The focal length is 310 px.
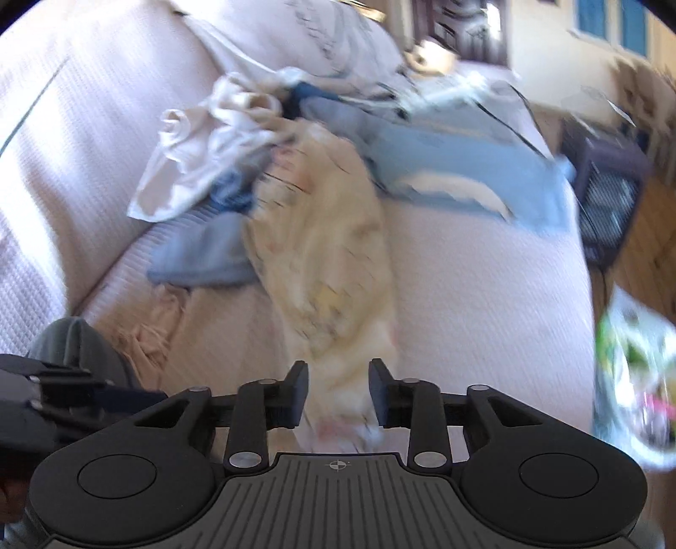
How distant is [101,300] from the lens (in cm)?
33.5

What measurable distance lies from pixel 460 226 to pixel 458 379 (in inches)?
7.02

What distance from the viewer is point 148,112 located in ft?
1.28

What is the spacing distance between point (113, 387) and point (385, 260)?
0.25 meters

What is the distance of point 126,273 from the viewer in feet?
1.18

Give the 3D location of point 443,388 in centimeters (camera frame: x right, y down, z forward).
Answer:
(7.9, 7.3, 22.3)

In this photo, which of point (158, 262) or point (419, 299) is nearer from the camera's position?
point (419, 299)

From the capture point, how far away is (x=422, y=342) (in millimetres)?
252

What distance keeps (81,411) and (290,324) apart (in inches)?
6.84

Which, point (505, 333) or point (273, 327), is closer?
point (505, 333)

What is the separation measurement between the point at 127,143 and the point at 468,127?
0.58m

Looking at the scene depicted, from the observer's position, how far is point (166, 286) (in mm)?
344

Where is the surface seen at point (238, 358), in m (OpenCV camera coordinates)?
(-0.095, 0.062, 0.281)

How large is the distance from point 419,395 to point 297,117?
1.967 feet

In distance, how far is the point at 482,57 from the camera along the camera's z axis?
7.876ft

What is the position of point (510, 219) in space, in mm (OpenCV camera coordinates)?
(196, -84, 319)

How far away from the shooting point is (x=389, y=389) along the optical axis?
0.316 feet

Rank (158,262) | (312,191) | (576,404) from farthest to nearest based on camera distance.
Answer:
(158,262), (312,191), (576,404)

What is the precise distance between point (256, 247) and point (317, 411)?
162 mm

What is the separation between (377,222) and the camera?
11.66 inches

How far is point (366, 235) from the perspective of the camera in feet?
0.96

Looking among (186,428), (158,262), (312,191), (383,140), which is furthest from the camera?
(383,140)

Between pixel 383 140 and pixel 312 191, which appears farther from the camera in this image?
pixel 383 140
